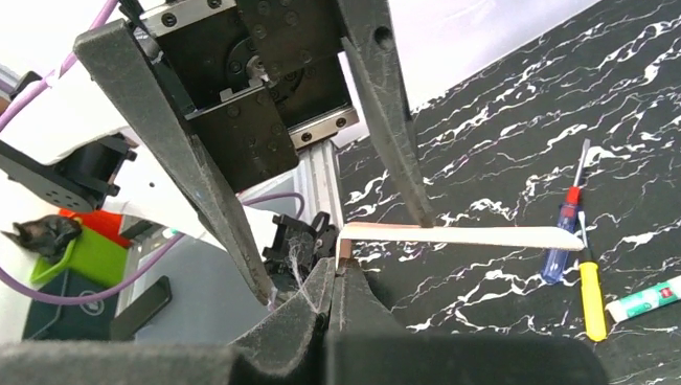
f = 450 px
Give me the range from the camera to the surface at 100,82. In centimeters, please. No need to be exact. ~17 centimeters
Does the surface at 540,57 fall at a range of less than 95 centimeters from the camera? yep
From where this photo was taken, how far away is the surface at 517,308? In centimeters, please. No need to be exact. ~51 centimeters
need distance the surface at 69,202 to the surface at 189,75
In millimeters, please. ~360 millimeters
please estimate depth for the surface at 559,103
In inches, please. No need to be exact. ~25 inches
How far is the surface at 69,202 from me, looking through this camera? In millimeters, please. ~483 millimeters
